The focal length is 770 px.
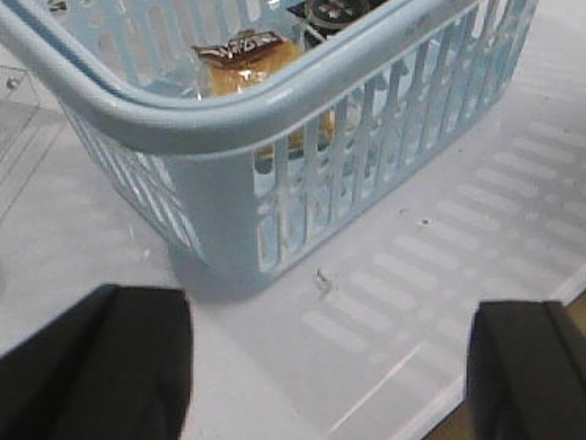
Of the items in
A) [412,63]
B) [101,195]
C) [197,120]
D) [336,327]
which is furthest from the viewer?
[101,195]

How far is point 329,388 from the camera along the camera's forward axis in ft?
1.376

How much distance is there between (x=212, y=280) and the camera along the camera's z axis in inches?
18.25

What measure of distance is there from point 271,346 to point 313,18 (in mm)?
245

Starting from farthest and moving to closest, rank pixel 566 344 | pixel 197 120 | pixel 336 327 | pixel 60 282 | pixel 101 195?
pixel 101 195, pixel 60 282, pixel 336 327, pixel 197 120, pixel 566 344

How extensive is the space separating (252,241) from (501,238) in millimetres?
163

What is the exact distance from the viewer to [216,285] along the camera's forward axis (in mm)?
462

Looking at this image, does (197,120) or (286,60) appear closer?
(197,120)

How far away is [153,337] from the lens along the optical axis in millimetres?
105

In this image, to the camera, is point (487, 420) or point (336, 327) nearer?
point (487, 420)

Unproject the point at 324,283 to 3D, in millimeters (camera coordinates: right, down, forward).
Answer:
(19, 37, 457)

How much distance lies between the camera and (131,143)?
0.299 metres

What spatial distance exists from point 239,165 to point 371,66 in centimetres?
7.2

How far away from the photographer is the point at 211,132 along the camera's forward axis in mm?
290

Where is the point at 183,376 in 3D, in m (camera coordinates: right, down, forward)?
(-0.016, 0.022, 0.113)

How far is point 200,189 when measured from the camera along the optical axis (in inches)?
13.95

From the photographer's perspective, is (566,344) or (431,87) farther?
(431,87)

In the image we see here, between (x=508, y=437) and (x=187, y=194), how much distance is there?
28.3 centimetres

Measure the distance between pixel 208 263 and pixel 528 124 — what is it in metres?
0.244

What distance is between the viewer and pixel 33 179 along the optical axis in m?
0.521

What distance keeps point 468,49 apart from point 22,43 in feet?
0.776

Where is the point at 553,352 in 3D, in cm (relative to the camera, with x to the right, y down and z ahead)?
(3.3, 1.7, 9.8)

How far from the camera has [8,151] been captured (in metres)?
0.538
